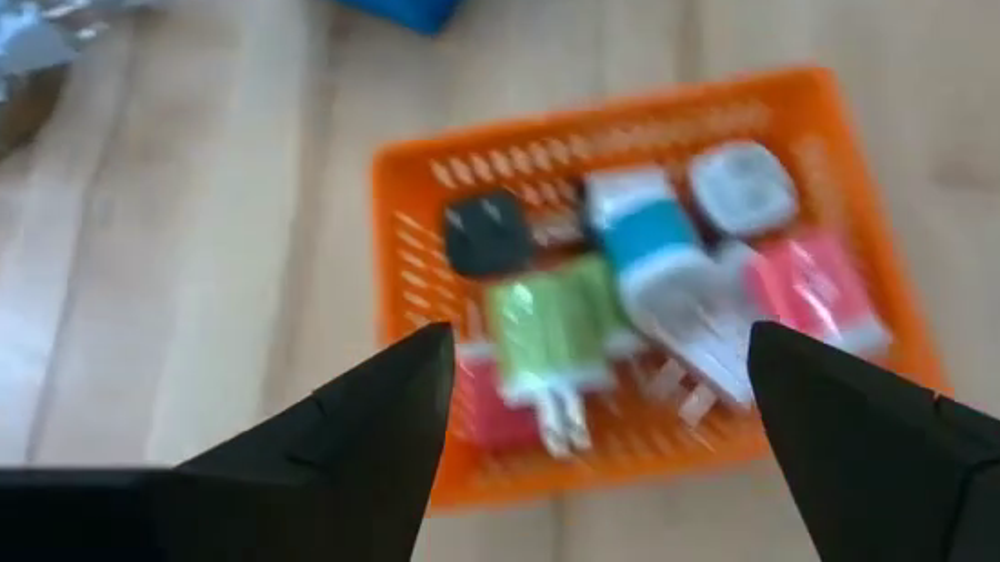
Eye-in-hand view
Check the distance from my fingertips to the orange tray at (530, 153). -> It's 4.1 inches.
